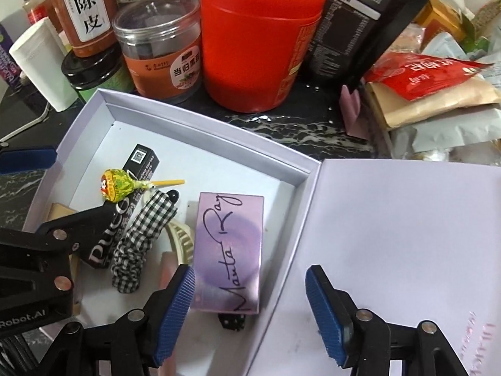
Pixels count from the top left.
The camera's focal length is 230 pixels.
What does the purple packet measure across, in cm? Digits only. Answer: 5.0
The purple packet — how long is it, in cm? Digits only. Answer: 8.9
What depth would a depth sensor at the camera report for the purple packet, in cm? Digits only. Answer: 16.4
